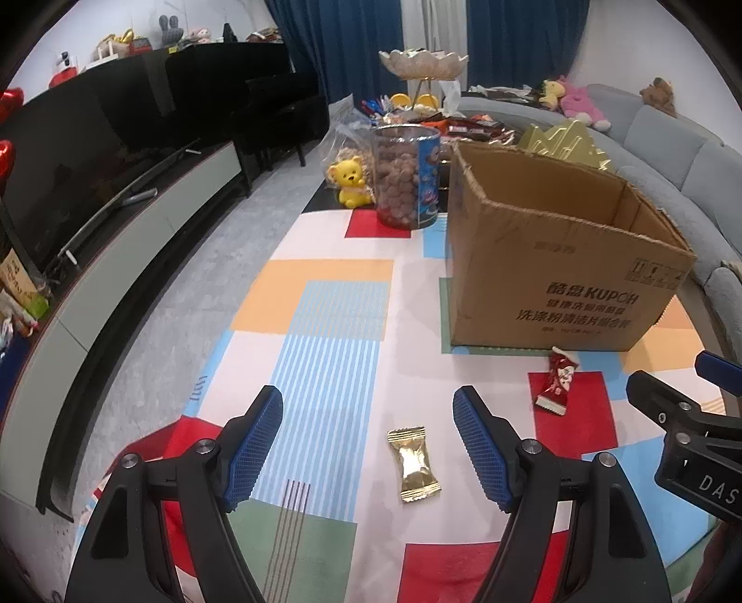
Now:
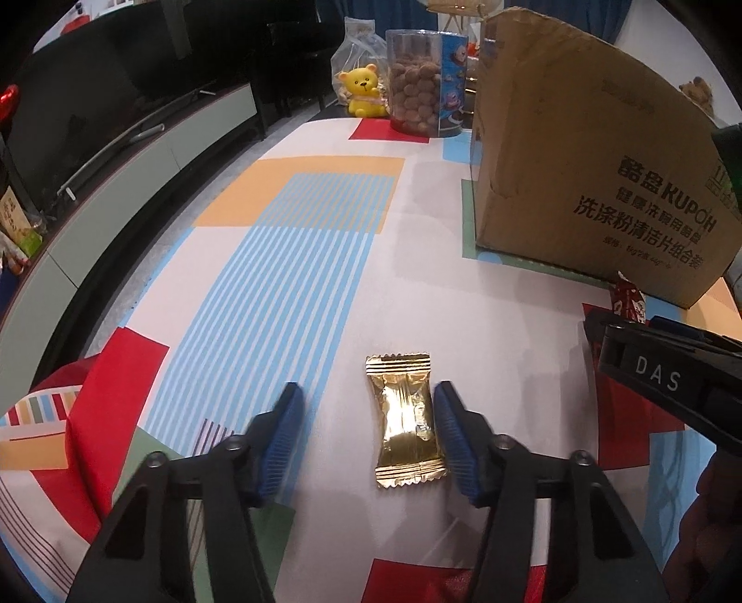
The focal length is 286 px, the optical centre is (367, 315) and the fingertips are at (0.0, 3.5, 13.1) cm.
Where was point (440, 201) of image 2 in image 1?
[424, 304]
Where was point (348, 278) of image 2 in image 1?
[367, 379]
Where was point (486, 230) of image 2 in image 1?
[457, 335]
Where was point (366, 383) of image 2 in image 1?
[388, 447]
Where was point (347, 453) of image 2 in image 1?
[383, 487]
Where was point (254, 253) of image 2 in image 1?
[294, 360]
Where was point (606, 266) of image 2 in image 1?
[547, 342]
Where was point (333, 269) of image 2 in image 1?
[356, 372]
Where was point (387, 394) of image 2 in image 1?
[402, 452]
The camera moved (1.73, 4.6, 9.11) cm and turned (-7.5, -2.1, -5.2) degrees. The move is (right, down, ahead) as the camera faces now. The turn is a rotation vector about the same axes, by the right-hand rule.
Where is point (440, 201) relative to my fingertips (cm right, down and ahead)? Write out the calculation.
In image 1: (424, 304)
Lens distortion: too large to triangulate
Estimated depth ≈ 21.2 cm
Right of the camera ≈ 5.8 cm
Down from the camera ≈ -9.2 cm
From the fingertips = (right, down, depth) - fingertips = (5.8, -9.2, 21.2) - (0.0, 3.5, 13.1) = (5.8, -12.7, 8.1) cm
Between the fingers? no
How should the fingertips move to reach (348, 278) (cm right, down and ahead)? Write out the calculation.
In image 1: (367, 379)
Lens distortion: small
With the camera's turn undone = (367, 379) rotated by (7.5, 2.1, 5.2) degrees = (373, 341)
Parallax in y = 341 - 278 = 63 px
Pixels from centre = 341 - 315 = 26 px
Depth = (focal length * move down - pixels from centre * move ahead) / parallax = (286 * 4.6 - 26 * 9.11) / 63 = (1315.6 - 236.86) / 63 = 1078.74 / 63 = 17.1 cm
Right of the camera = (x - centre x) * depth / focal length = (348 - 367) * 17.1 / 286 = -1.1 cm
Down from the camera = (y - centre y) * depth / focal length = (278 - 315) * 17.1 / 286 = -2.2 cm
From the fingertips = (right, down, depth) - fingertips = (-1.1, -2.2, 17.1) - (0.0, 3.5, 13.1) = (-1.1, -5.7, 4.0) cm
Between the fingers? no
